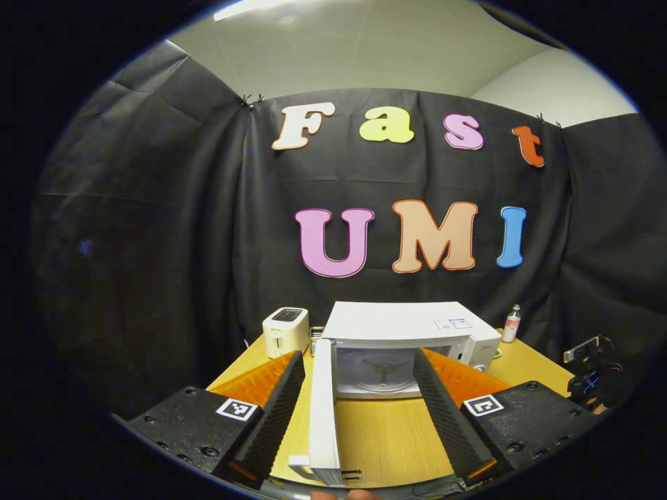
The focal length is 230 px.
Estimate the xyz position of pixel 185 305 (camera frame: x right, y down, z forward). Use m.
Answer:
(-0.516, 0.210, 0.623)

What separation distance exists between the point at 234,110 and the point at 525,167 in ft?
4.520

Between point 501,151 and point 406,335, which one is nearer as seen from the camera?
point 406,335

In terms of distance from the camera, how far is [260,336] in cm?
82.4

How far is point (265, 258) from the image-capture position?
0.875 m

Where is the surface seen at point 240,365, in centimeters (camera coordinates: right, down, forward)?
(-31.5, 41.9, 58.6)

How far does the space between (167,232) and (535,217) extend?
1.450 m

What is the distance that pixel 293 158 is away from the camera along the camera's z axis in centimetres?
83.8

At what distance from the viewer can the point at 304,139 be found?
82.9 cm

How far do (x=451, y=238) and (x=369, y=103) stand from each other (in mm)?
754

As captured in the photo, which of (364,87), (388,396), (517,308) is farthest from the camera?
(364,87)

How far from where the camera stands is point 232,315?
86.5 cm

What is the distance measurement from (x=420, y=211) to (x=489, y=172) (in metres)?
0.400

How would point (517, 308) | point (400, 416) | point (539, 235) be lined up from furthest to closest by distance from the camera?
point (539, 235) → point (517, 308) → point (400, 416)

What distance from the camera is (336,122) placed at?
802 mm

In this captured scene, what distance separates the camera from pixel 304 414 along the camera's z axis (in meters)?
0.389

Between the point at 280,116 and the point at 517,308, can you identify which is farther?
the point at 280,116

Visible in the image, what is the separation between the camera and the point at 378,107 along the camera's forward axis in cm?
77.5

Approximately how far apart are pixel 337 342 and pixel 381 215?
0.546 m

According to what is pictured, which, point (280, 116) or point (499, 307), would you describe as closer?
point (499, 307)

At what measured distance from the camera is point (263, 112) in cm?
84.8

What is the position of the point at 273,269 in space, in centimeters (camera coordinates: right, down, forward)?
(-24.5, 8.9, 87.5)

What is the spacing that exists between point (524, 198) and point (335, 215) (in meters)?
0.843
